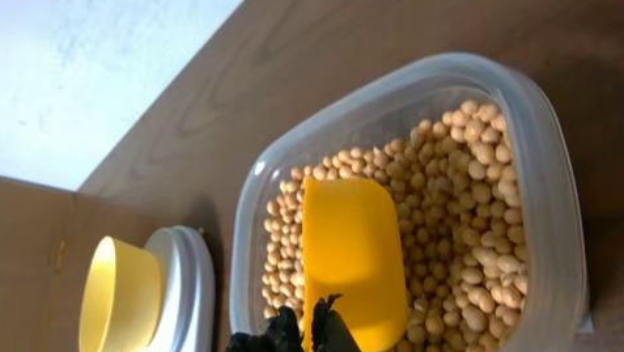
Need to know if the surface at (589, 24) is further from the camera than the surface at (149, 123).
nope
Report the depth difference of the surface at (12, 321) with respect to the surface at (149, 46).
about 37.0 cm
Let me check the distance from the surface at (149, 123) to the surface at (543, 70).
about 61.2 cm
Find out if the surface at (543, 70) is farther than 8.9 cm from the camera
yep
